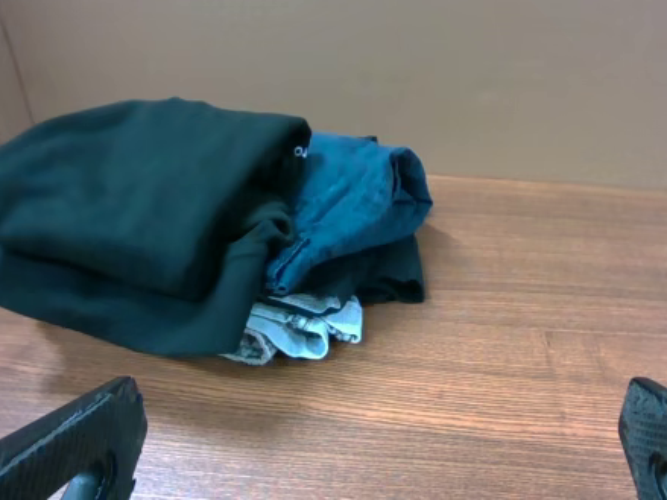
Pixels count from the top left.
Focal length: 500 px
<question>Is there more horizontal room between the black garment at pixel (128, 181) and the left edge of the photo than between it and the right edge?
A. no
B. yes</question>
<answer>A</answer>
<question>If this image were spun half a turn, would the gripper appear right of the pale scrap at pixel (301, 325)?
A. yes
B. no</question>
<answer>B</answer>
